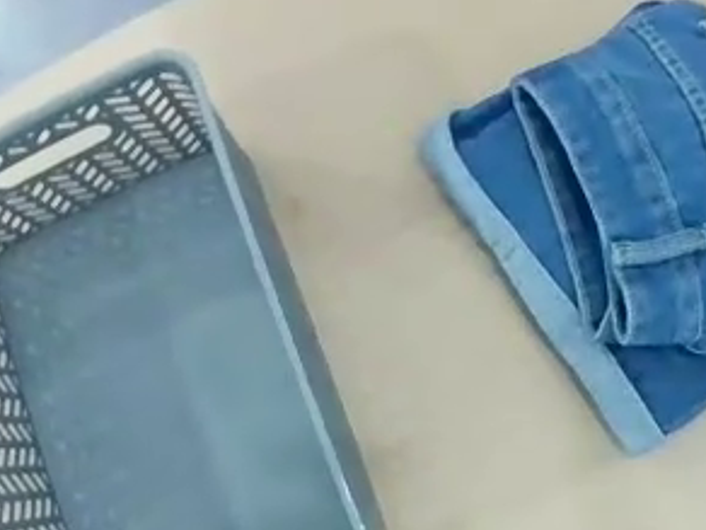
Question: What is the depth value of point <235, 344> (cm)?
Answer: 55 centimetres

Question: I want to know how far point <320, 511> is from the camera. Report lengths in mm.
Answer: 518 millimetres

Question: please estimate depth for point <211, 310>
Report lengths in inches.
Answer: 22 inches

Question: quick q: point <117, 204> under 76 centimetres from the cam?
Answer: yes

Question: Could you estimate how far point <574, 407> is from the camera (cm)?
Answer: 51 centimetres

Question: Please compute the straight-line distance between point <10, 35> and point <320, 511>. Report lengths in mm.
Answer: 1482 millimetres

